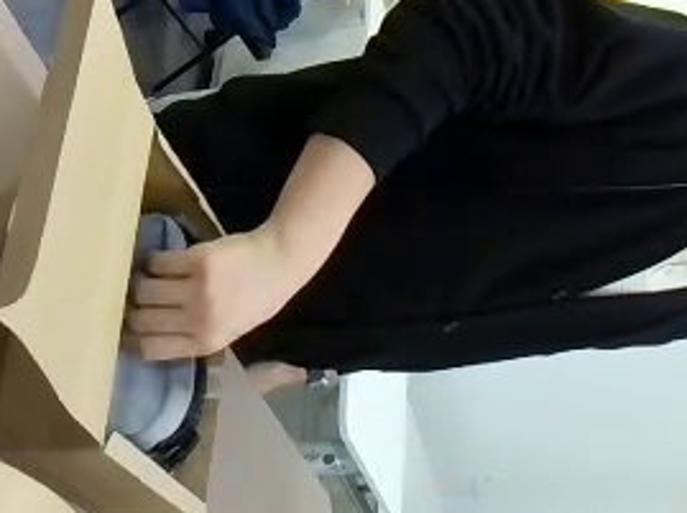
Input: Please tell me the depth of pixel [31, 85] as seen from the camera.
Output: 24.8 inches.
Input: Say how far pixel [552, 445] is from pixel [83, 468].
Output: 158.9 inches.
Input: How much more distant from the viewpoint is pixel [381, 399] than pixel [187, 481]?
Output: 46.1 inches.
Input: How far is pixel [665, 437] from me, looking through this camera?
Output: 163.8 inches.
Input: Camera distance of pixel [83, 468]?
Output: 22.0 inches.
